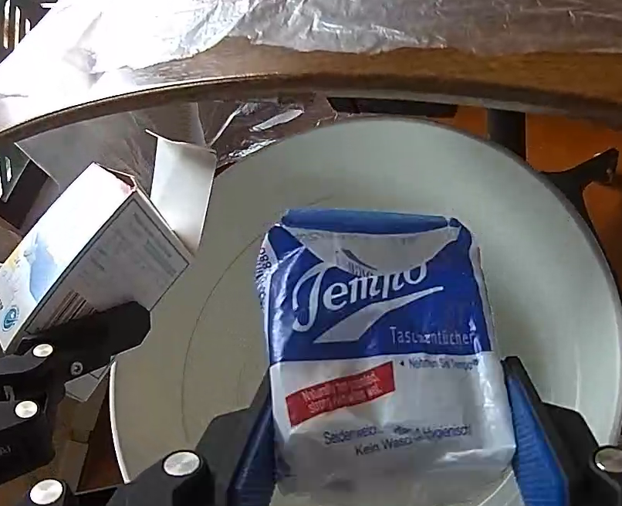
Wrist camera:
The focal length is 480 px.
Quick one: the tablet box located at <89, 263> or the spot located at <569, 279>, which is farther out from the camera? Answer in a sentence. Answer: Of the spot located at <569, 279> and the tablet box located at <89, 263>, the one with the larger depth is the spot located at <569, 279>.
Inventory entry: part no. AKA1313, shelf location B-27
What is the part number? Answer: AKA1313
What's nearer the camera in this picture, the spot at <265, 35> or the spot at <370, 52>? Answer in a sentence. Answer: In the depth comparison of the spot at <265, 35> and the spot at <370, 52>, the closer one is the spot at <370, 52>.
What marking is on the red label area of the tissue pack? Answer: It has small white text printed on a slanted red rectangle.
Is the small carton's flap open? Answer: Yes, it is open.
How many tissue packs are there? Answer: One
